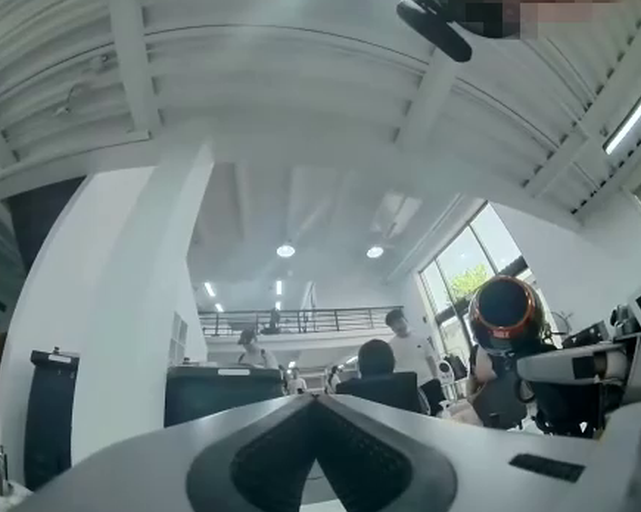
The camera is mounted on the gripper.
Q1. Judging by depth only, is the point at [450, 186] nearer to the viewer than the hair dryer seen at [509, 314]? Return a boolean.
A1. False

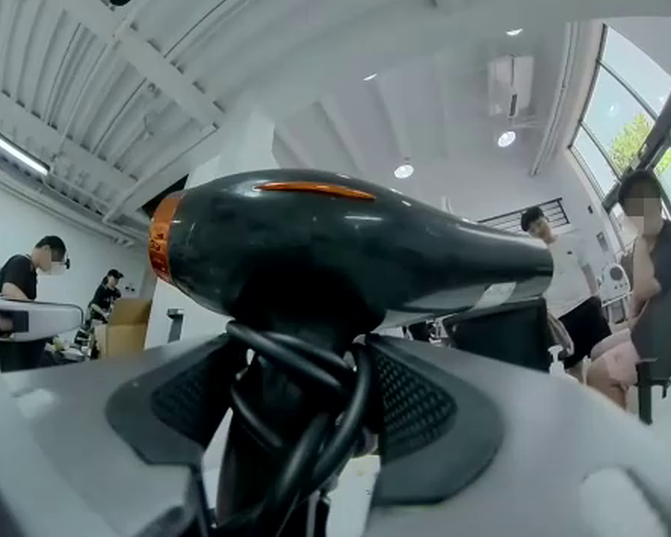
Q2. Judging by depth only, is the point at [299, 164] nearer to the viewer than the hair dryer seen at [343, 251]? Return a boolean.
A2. False

